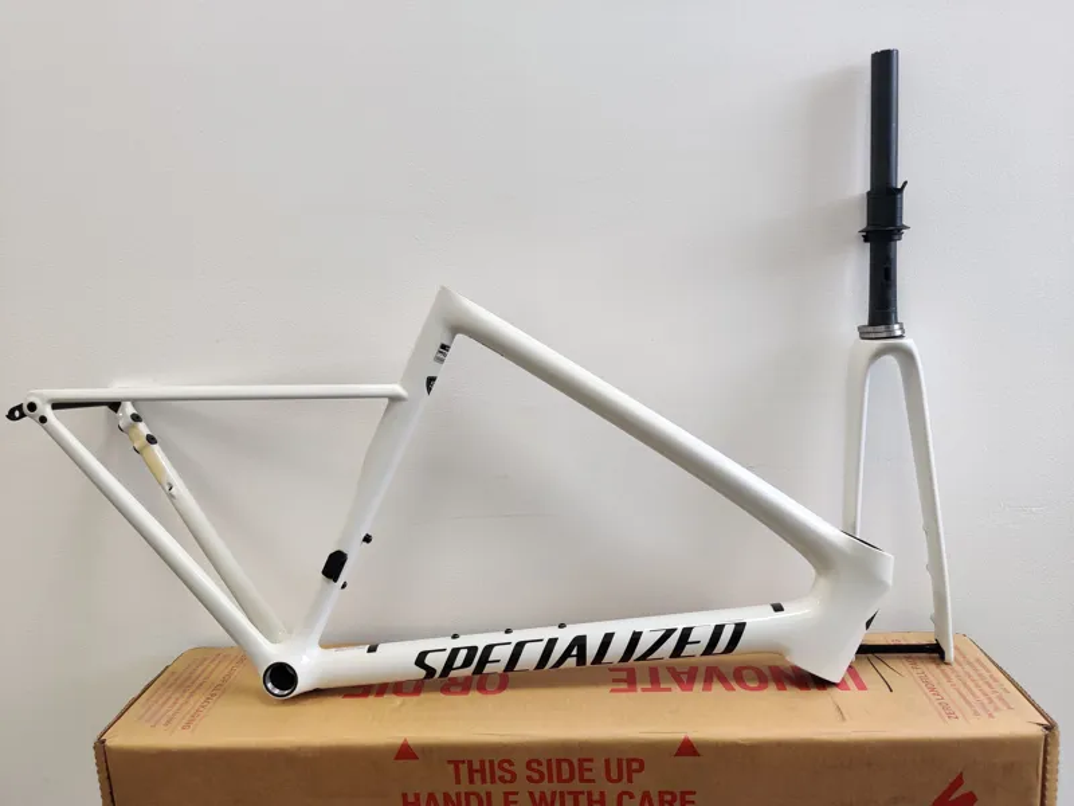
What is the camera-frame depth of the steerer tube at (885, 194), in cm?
89.9
